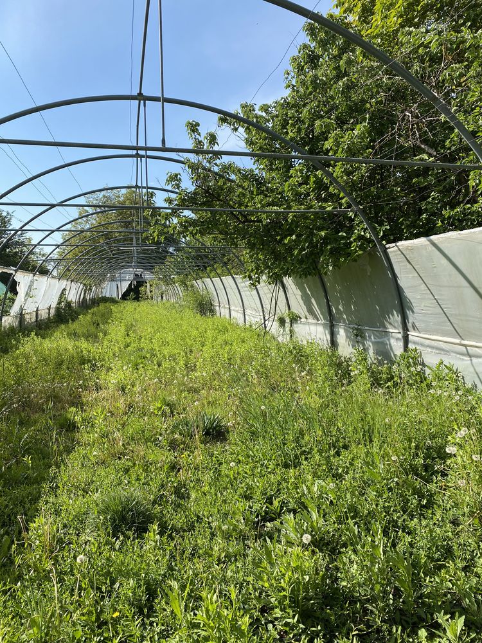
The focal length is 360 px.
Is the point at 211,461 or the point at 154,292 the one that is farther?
the point at 154,292

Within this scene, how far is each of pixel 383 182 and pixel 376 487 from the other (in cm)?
409

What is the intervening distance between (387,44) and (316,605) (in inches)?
312

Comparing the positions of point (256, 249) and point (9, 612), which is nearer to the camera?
point (9, 612)

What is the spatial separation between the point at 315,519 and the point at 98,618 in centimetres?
141

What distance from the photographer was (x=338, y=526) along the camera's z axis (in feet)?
7.70

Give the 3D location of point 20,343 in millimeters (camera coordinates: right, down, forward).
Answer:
(-6251, 611, 10172)

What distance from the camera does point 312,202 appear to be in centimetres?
592

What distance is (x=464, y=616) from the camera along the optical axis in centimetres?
159

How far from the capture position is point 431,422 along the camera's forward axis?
333 centimetres

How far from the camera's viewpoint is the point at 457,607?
1.87 meters

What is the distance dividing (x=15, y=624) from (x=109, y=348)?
8038 millimetres

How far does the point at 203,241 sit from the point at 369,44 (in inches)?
413

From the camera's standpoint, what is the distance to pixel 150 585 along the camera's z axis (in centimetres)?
222

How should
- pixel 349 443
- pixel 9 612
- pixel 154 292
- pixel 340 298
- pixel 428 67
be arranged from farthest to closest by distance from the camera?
1. pixel 154 292
2. pixel 340 298
3. pixel 428 67
4. pixel 349 443
5. pixel 9 612

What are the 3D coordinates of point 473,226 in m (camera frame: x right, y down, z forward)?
(3.38, -1.39, 5.21)

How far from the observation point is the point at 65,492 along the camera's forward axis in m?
3.22

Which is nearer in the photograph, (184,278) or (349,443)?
(349,443)

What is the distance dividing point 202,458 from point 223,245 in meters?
6.80

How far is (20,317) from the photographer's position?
45.6 ft

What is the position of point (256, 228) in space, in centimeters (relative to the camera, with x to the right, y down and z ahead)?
(30, -177, 684)

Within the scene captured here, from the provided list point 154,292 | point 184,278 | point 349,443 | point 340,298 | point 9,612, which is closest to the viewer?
point 9,612

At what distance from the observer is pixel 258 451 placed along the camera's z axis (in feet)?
11.4
